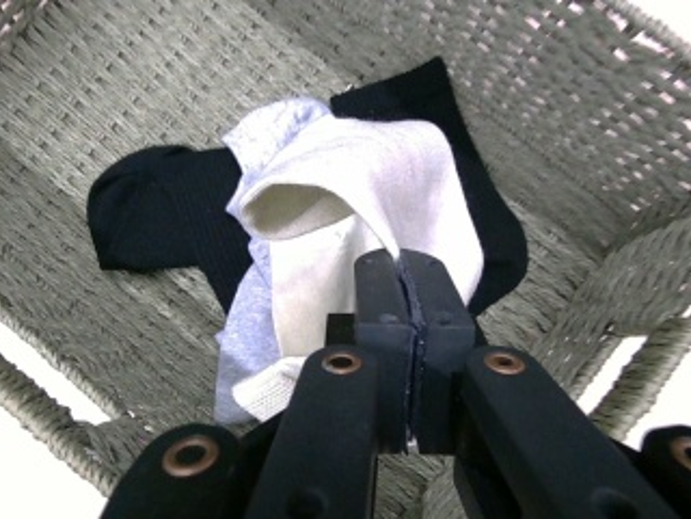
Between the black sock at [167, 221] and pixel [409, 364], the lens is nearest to pixel [409, 364].
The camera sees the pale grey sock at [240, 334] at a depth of 25.4 cm.
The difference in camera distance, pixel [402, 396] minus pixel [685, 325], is -8.1 cm.
